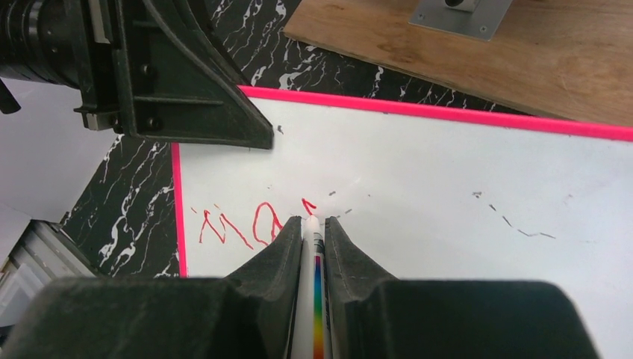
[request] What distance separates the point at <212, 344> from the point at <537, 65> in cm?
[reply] approximately 40.9cm
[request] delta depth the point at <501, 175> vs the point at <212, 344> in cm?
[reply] approximately 12.1cm
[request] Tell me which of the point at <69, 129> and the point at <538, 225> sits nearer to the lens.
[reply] the point at <538, 225>
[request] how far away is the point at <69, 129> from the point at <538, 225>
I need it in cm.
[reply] approximately 64.0cm
